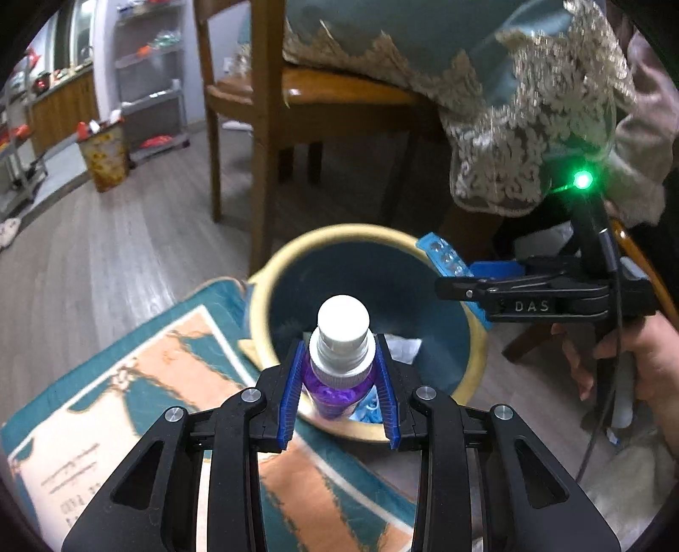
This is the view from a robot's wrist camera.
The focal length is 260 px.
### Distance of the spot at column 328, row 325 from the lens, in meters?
0.087 m.

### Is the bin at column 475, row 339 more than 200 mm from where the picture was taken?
Yes.

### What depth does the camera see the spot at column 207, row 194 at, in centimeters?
78.5 cm.

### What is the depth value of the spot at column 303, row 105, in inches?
11.9 in.

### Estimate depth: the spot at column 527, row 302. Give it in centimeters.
12.2 cm.

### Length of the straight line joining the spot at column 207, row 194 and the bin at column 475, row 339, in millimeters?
883 mm.

